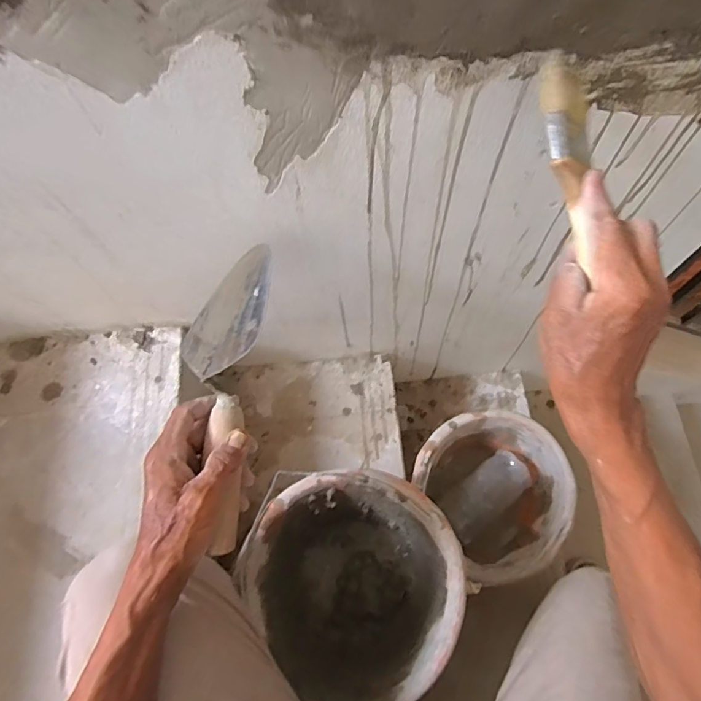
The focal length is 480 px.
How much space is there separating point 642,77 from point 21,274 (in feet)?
1.95

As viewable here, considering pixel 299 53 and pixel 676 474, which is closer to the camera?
pixel 299 53

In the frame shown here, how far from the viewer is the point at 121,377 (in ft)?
2.03

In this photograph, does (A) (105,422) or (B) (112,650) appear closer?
(B) (112,650)

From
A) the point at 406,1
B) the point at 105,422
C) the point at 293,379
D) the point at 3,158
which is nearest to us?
the point at 406,1

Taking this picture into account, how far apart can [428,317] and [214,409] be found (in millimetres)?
366

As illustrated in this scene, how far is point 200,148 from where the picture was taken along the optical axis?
38.2 cm

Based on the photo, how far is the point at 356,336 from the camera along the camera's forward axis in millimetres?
717

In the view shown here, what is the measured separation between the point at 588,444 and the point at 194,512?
0.928 ft

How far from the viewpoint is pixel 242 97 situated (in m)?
0.34

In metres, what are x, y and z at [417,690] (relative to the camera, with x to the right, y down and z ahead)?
(0.070, 0.350, 0.476)

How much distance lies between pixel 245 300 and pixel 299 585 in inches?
16.62

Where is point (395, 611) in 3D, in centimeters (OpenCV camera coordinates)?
(6.0, 34.2, 61.1)

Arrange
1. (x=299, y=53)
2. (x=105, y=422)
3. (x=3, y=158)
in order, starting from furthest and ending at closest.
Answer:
(x=105, y=422)
(x=3, y=158)
(x=299, y=53)

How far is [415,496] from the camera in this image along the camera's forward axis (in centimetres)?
55.3

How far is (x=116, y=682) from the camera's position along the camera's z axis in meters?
0.33

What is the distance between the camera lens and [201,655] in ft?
1.32

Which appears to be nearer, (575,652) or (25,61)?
(25,61)

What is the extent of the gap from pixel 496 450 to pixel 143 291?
23.50 inches

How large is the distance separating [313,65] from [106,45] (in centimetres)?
12.5

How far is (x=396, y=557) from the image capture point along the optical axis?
65.2 centimetres

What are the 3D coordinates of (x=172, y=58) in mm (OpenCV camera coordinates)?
(-111, -184, 315)

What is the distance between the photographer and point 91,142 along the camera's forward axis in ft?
1.22
